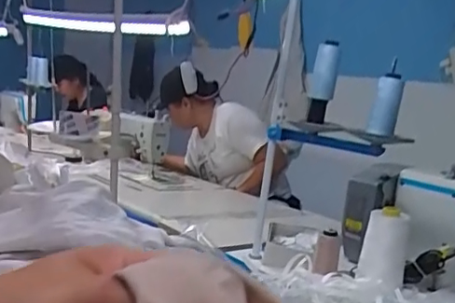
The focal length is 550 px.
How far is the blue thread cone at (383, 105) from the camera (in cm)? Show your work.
Opposite edges: (392, 73), (379, 136)
Physical span ~ 11.2 cm
Span in the image = sqrt((392 - 379)**2 + (136 - 73)**2) = 64 px
Distance = focal length * physical span / span in the image = 550 * 11.2 / 64 = 96.2 cm
